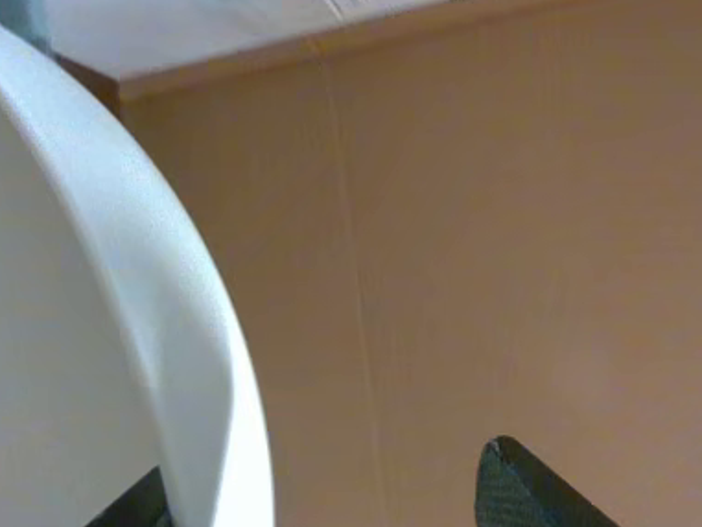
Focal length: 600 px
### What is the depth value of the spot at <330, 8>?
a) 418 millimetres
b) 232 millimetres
a) 418 millimetres

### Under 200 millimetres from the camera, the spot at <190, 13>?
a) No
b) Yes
a) No

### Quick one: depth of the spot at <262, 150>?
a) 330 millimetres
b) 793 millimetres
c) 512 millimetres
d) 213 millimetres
c) 512 millimetres

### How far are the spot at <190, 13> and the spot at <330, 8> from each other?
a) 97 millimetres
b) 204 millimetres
a) 97 millimetres

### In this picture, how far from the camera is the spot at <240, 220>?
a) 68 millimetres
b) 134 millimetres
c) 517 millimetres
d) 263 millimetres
c) 517 millimetres

